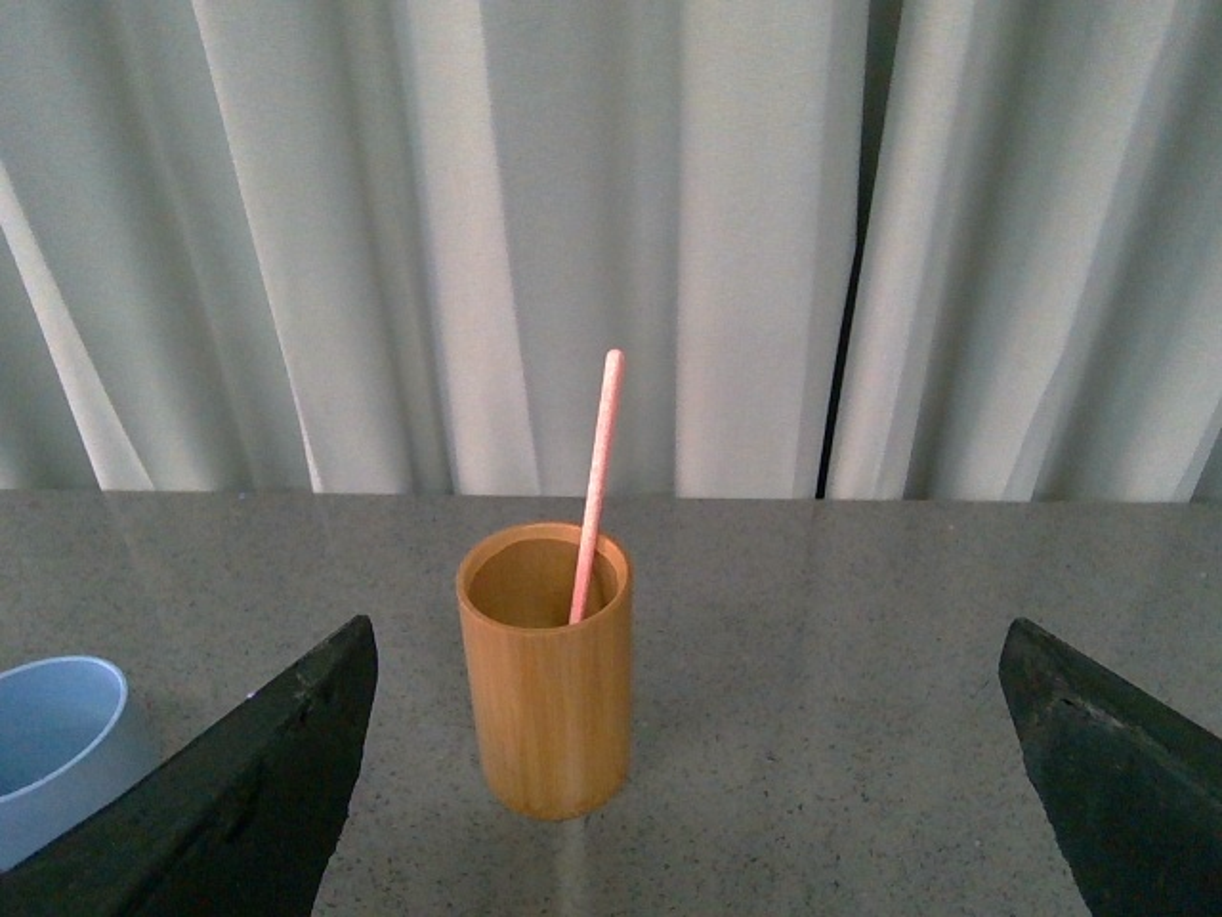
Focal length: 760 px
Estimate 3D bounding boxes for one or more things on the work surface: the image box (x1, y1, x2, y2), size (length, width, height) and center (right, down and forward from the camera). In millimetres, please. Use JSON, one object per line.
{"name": "orange cup", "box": [456, 522, 632, 820], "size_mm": [77, 76, 128], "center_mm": [-30, 111, 379]}

